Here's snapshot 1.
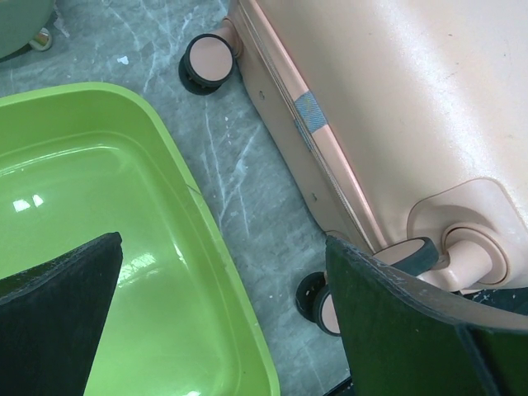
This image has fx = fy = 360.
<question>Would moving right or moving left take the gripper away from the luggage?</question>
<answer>Left.</answer>
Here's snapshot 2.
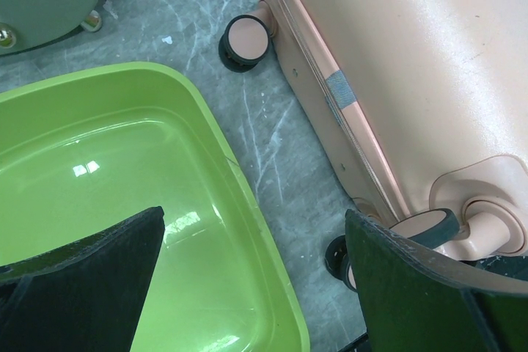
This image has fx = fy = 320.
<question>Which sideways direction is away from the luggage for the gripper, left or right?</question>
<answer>Left.</answer>
